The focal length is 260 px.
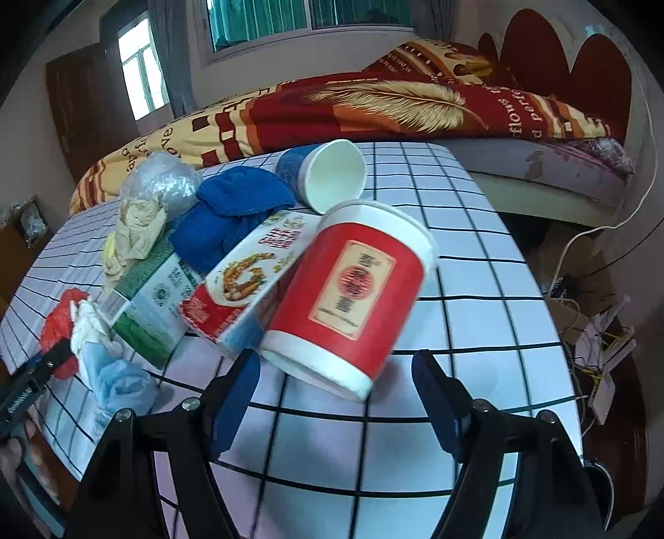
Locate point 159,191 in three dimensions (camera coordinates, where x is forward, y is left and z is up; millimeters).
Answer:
(159, 142, 77)

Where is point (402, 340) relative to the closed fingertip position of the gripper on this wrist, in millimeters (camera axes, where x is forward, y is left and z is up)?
(11, -37, 6)

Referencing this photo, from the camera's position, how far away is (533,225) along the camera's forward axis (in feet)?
2.12

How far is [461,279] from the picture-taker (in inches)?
6.46

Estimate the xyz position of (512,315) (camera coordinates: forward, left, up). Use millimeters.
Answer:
(137, -117, -19)

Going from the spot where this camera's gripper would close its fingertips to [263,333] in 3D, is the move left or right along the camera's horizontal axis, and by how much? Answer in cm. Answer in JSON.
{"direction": "left", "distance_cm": 4.2}

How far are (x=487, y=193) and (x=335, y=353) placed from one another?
1.895 feet

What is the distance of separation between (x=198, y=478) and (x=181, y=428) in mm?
20

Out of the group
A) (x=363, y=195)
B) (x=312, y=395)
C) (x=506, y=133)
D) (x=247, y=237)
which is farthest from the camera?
(x=506, y=133)

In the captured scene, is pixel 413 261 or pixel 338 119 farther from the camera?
pixel 338 119

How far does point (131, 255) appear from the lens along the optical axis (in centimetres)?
13.7

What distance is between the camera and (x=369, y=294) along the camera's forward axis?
0.338 ft

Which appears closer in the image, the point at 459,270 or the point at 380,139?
the point at 459,270

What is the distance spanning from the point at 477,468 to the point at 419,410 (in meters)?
0.07

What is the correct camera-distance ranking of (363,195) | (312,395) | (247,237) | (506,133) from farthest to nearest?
(506,133)
(363,195)
(247,237)
(312,395)

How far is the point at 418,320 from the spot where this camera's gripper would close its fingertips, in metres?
0.06

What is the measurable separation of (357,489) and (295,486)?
0.03 metres

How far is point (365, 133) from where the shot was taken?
394mm

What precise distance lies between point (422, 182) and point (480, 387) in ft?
0.78

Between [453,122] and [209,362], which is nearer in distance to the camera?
[209,362]

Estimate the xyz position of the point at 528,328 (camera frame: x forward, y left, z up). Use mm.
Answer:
(128, -125, -27)

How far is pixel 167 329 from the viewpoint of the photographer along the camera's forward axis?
0.14 metres

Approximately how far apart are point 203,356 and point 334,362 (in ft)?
0.34

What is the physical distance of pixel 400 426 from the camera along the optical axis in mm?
108

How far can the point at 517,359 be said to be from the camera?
117 millimetres

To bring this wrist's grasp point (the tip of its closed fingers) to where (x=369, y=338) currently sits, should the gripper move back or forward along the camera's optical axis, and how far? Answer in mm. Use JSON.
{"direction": "back", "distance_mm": 29}

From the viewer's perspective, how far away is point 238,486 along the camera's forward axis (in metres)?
0.09
